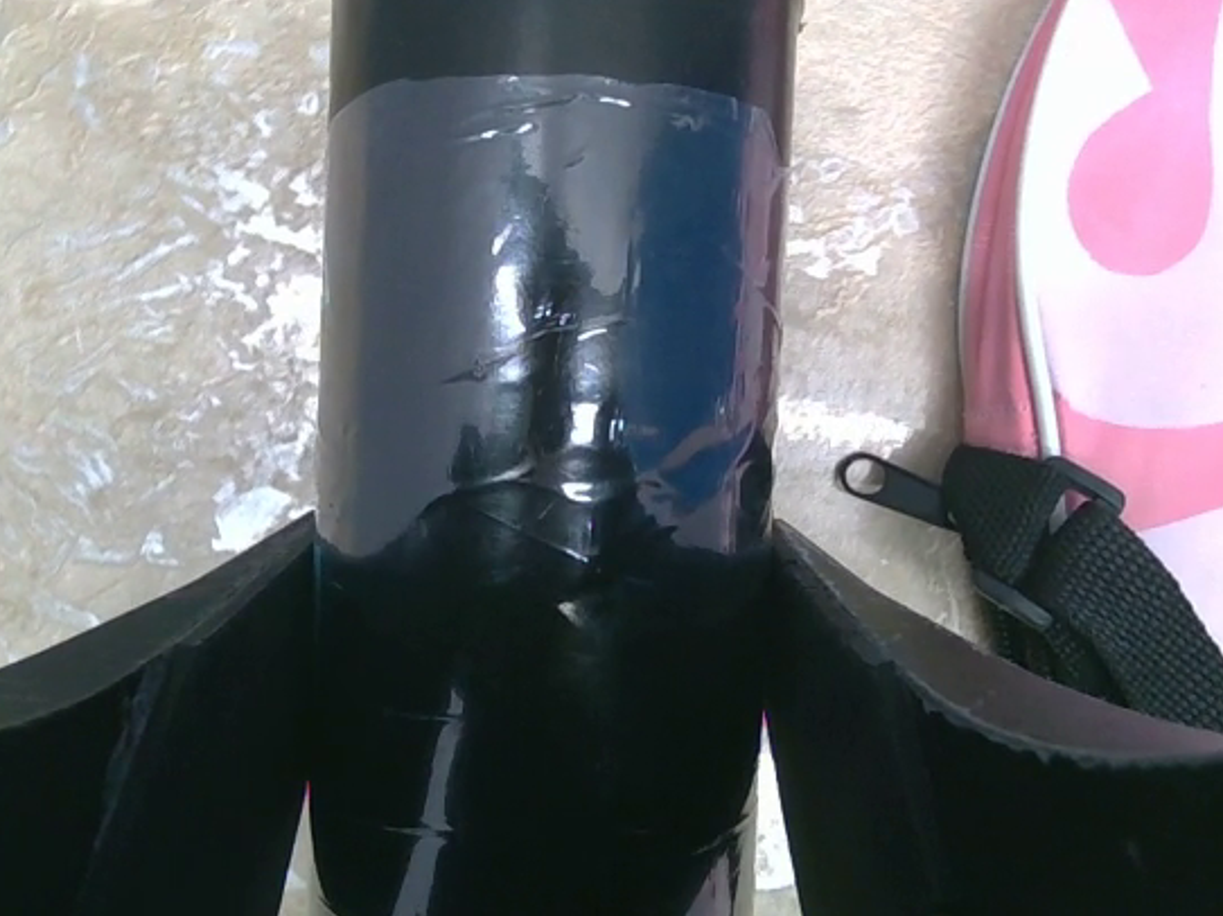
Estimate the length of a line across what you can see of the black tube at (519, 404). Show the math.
True size: about 5.7 cm
Opposite edges: (321, 399), (772, 411)
Apparent size = sqrt((772 - 321)^2 + (411 - 399)^2) = 451 px
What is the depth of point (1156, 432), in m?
0.143
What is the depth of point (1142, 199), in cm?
14.1
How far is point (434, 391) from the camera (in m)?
0.099
